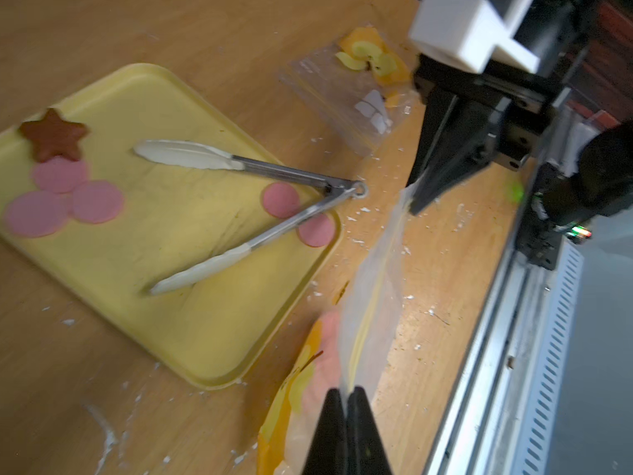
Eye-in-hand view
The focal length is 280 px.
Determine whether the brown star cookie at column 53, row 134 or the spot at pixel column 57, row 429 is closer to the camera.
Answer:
It looks like the spot at pixel column 57, row 429 is nearer.
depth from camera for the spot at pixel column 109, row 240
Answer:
28.3 cm.
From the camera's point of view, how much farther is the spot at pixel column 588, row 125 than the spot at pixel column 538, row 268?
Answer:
That's about 17.3 cm.
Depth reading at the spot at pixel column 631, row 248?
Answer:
I'd estimate 46.3 cm.
